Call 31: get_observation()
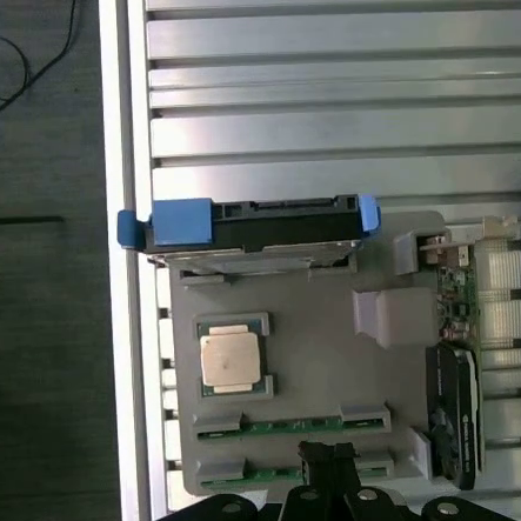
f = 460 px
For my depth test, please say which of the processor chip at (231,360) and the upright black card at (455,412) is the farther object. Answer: The processor chip
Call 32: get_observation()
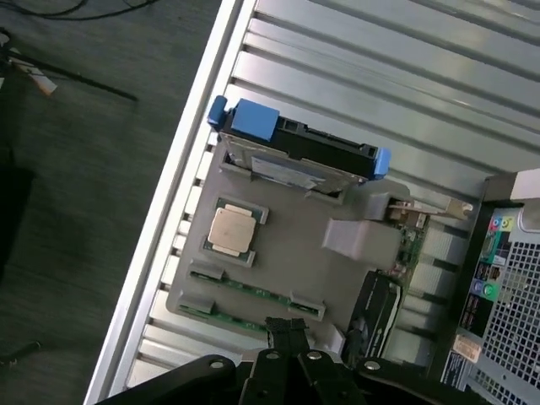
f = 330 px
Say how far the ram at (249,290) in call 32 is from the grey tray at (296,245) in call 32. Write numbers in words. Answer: Seven centimetres
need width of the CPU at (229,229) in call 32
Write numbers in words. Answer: Four centimetres
